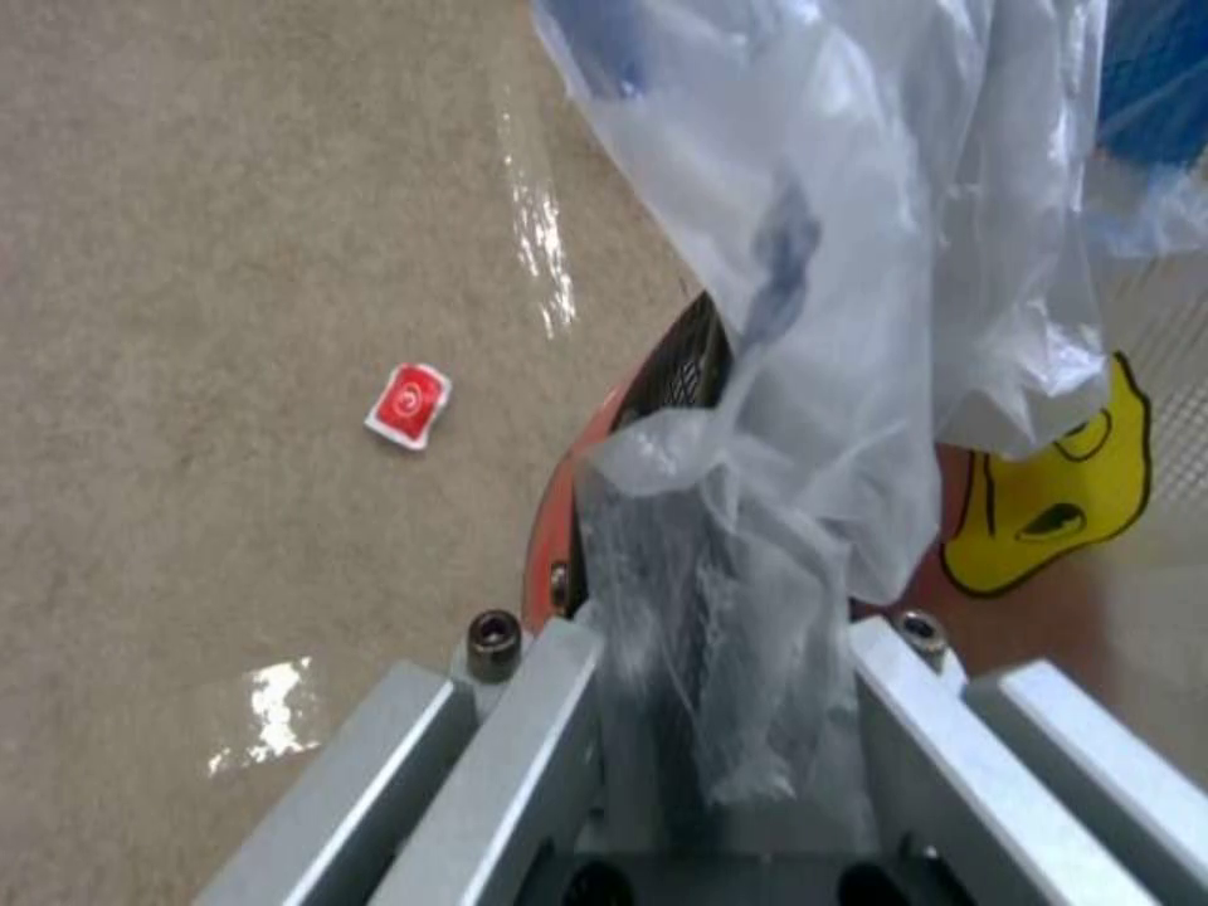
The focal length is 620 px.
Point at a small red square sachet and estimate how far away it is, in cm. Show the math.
Location: (413, 398)
Opposite edges: (384, 390), (437, 416)
Span in pixels = √((437 - 384)² + (416 - 390)²) = 59 px
Real span ≈ 4.2 cm
Distance from the camera = focal length · real span / span in pixels = 620 · 4.2 / 59 = 44.1 cm
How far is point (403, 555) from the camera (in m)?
0.432
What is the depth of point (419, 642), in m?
0.418
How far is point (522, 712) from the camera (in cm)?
7.7
